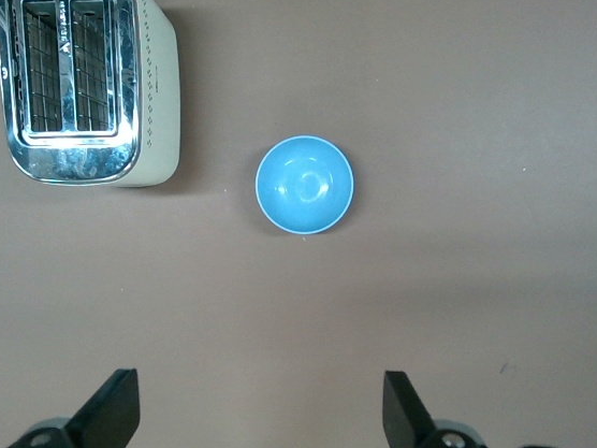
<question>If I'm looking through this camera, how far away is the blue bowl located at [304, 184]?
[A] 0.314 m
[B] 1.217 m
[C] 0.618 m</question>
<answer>[C]</answer>
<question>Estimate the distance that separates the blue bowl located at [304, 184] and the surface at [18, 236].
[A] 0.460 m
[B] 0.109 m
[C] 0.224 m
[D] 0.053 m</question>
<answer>[A]</answer>
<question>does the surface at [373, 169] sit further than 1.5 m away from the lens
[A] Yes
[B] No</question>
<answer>[B]</answer>
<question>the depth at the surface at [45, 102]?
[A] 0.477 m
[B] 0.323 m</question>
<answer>[A]</answer>
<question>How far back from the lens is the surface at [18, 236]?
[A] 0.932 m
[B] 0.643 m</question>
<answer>[B]</answer>
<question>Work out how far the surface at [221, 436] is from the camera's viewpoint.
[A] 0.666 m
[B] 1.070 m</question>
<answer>[A]</answer>
